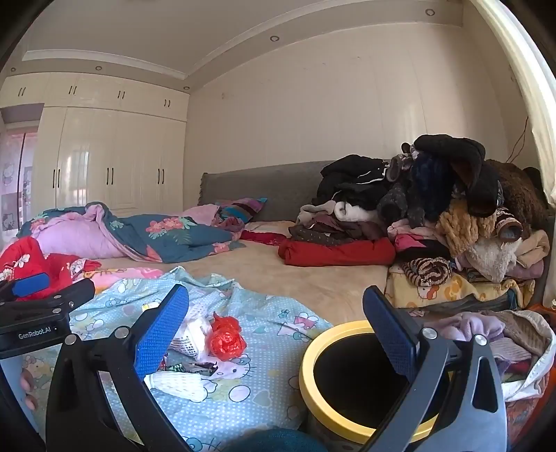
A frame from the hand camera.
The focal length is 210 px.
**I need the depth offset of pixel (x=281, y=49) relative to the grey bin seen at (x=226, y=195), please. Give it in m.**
No grey bin in this image

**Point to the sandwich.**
Sandwich not visible

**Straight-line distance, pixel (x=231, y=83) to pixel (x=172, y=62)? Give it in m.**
0.97

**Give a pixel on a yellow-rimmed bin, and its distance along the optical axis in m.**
(x=313, y=351), 0.29 meters

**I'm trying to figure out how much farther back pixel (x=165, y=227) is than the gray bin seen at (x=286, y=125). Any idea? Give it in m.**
Gray bin not visible

